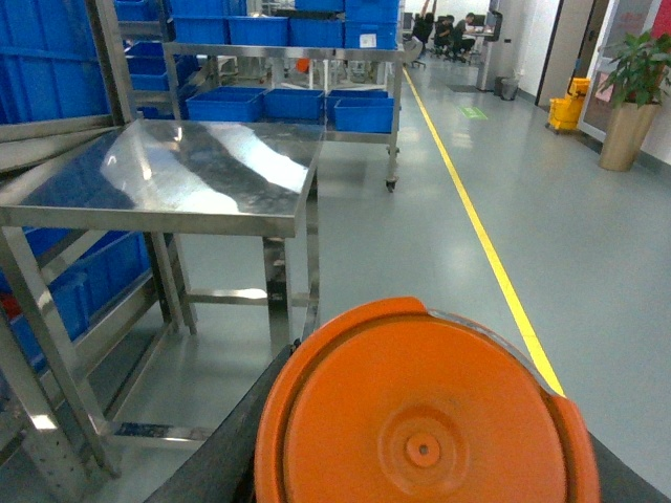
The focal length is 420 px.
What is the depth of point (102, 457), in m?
1.04
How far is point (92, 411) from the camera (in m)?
0.97
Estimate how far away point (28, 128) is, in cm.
88.4
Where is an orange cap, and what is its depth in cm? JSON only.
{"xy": [425, 414], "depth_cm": 6.6}
